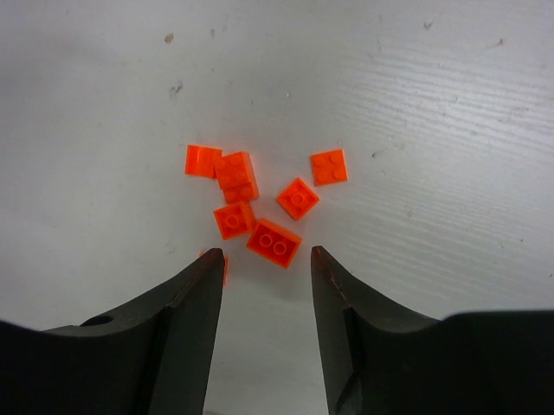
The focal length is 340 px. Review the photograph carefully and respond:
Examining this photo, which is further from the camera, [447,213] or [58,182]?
[58,182]

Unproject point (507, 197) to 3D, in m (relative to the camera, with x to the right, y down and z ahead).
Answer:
(0.107, -0.006, 0.159)

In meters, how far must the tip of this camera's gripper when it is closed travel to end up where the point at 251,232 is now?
0.03

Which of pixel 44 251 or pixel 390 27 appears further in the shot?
pixel 44 251

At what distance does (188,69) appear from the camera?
0.18m

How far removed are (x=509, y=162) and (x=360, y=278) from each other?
8.9 cm

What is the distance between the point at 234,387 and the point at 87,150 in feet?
0.53

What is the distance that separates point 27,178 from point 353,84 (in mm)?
199

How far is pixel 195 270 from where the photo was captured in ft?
0.37

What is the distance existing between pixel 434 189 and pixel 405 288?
0.168 feet

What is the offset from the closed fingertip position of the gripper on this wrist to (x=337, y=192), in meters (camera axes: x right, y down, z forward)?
(0.035, -0.028, 0.024)

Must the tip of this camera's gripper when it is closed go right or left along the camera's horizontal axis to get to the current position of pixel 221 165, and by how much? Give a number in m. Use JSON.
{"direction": "left", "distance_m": 0.023}

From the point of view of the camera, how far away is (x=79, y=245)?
0.20 m

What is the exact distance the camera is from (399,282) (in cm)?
17.3

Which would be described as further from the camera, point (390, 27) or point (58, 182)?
point (58, 182)

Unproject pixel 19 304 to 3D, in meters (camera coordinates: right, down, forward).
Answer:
(-0.167, 0.061, 0.218)

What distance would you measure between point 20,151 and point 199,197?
119 mm

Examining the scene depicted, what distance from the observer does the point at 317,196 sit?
0.574 feet

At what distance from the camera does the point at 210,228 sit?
18.8cm

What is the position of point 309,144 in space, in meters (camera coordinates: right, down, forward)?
(0.016, -0.033, 0.173)

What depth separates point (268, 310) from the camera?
187mm

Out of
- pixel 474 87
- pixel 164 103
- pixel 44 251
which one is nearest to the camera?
pixel 474 87

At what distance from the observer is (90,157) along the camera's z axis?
19.7cm

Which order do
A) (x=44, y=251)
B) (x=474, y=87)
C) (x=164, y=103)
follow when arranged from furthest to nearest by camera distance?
(x=44, y=251) → (x=164, y=103) → (x=474, y=87)

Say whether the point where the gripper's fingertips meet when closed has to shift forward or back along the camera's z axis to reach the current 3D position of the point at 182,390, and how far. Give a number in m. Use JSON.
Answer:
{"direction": "back", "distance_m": 0.067}

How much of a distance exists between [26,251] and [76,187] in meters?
0.06

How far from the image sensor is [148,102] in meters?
0.19
